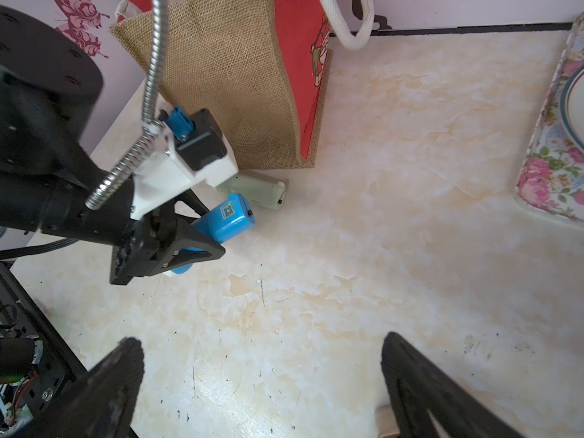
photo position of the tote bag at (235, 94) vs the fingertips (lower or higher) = Higher
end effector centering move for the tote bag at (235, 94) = Left 1.4 inches, up 2.8 inches
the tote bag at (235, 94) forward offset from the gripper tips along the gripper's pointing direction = 10.7 inches
